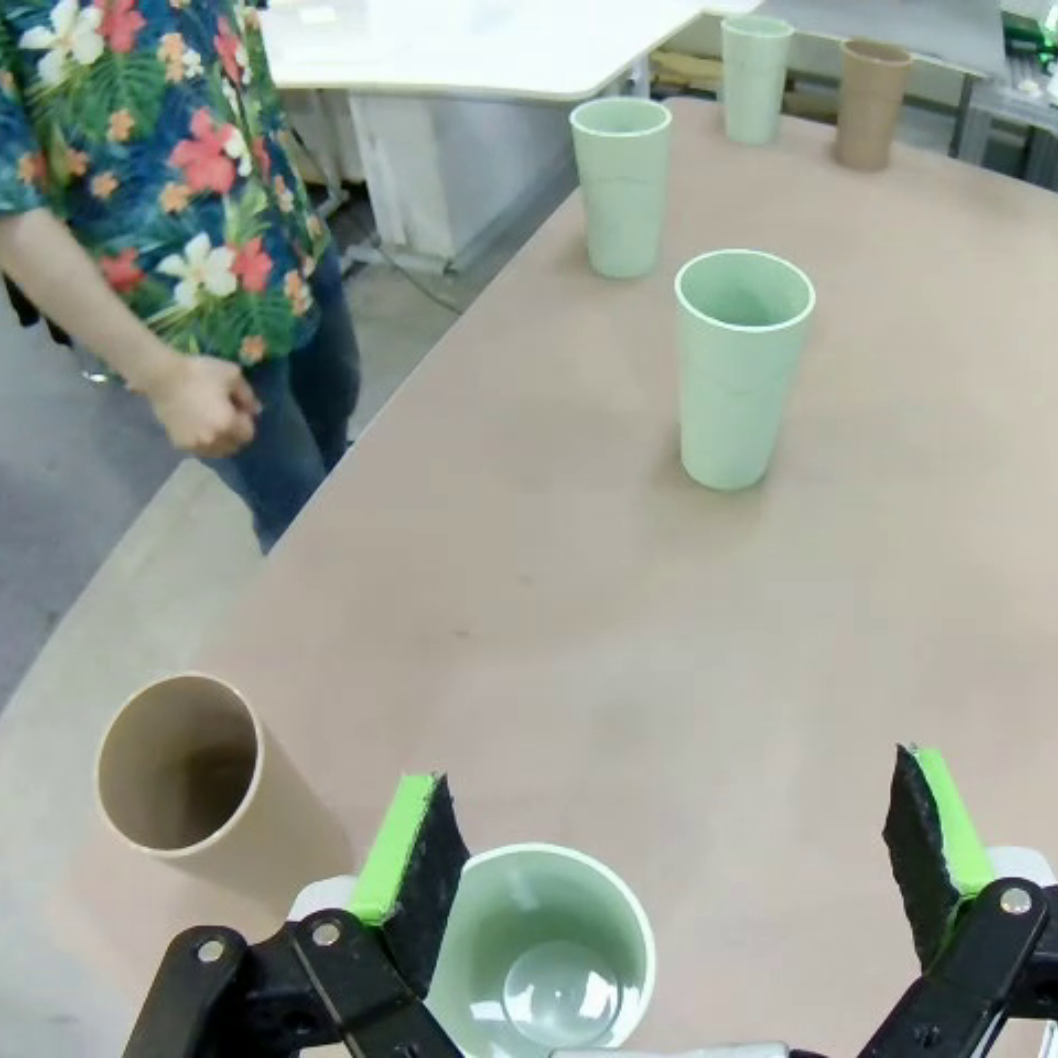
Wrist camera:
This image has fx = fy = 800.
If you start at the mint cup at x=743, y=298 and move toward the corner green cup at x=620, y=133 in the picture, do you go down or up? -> up
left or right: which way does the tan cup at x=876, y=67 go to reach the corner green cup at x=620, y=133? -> left
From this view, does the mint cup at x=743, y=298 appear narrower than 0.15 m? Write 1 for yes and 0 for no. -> 1
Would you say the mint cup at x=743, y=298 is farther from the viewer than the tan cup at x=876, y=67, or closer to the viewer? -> closer
